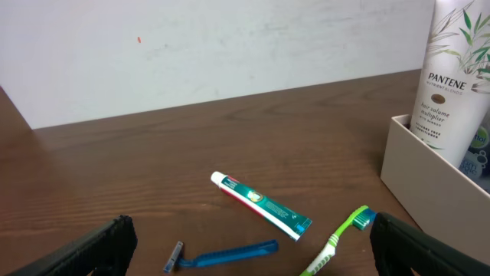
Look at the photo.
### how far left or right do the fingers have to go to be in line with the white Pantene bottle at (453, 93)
0.176 metres right

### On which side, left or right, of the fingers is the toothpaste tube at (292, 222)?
Right

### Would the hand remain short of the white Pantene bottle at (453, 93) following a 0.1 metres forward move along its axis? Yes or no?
Yes

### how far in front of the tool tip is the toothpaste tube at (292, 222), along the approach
0.136 metres

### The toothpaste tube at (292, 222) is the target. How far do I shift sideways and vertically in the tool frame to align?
0.051 metres right, 0.132 metres down

